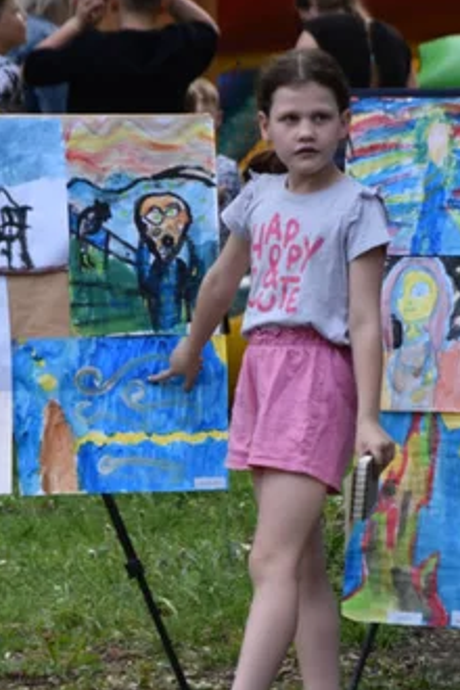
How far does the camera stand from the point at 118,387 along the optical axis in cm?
1182

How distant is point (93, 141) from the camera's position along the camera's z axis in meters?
11.8

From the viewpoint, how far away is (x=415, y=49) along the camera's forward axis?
114 ft

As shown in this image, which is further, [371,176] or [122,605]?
[122,605]

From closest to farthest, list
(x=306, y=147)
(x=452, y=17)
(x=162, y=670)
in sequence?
(x=306, y=147), (x=162, y=670), (x=452, y=17)

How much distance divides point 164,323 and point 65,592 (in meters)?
3.84

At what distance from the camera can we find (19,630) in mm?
14812

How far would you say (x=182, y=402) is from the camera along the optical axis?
1192 cm

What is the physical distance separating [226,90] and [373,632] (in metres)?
19.5

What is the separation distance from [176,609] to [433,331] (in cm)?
349

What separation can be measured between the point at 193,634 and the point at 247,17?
56.9 feet

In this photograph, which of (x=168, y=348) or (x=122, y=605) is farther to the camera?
(x=122, y=605)

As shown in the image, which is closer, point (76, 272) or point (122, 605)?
point (76, 272)

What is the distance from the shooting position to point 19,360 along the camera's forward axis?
1175cm

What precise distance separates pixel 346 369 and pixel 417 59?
22396 millimetres

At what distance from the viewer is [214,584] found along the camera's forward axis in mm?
15497

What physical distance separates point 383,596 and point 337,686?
0.45 meters

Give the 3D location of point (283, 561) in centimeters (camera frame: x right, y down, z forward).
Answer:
(13, 52, 1125)

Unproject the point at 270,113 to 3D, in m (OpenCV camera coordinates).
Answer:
(0.10, -0.56, 11.38)

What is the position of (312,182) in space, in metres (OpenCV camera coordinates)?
(0.20, -0.40, 11.45)

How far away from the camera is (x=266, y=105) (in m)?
11.4

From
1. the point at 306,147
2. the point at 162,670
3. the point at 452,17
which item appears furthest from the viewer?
the point at 452,17

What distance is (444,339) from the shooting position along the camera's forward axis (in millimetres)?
11737
